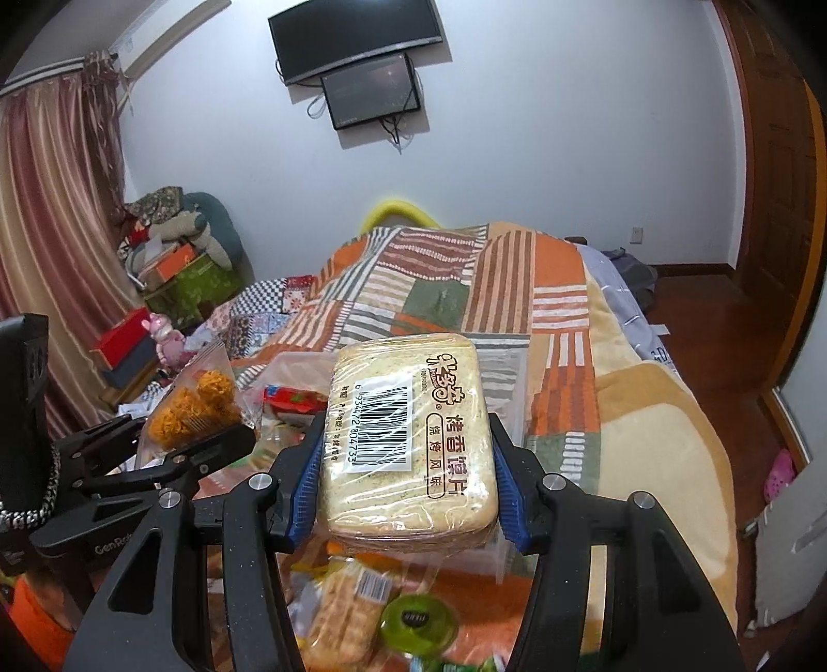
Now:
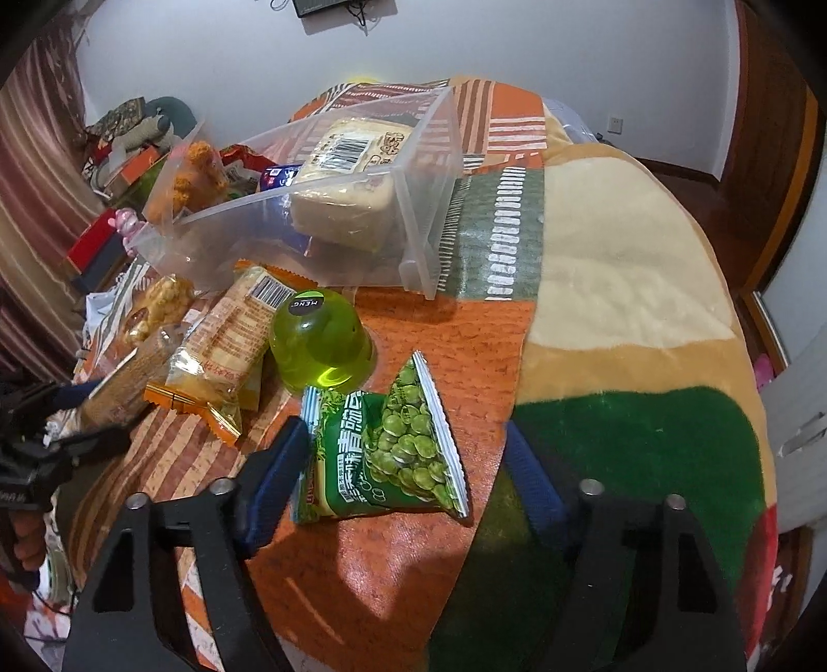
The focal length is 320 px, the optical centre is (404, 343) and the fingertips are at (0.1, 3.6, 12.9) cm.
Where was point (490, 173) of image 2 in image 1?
[551, 433]
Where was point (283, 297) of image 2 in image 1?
[381, 588]
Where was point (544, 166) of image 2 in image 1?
[598, 419]
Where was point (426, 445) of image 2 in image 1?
out of view
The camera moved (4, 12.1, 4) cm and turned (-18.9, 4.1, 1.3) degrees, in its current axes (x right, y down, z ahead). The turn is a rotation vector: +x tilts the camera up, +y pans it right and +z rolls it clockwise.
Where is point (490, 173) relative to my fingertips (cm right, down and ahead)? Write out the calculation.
Same point in image 1: (551, 433)
Lens distortion: too large to triangulate
Depth ≈ 20.3 cm
Right of the camera ≈ 6.3 cm
Down from the camera ≈ -12.4 cm
From the fingertips = (right, down, depth) - fingertips = (6.3, -12.4, 20.3) - (0.1, 3.6, 12.9) = (6.2, -16.0, 7.4) cm
Would closing now pinch that exact spot? no
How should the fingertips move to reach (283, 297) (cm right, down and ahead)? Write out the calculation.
Same point in image 1: (381, 588)
Lens distortion: too large to triangulate
Depth ≈ 15.9 cm
Right of the camera ≈ -6.4 cm
Down from the camera ≈ -2.4 cm
From the fingertips = (right, down, depth) - fingertips = (-6.4, -2.4, 15.9) - (0.1, 3.6, 12.9) = (-6.5, -6.0, 3.0) cm
Would closing now pinch that exact spot? no
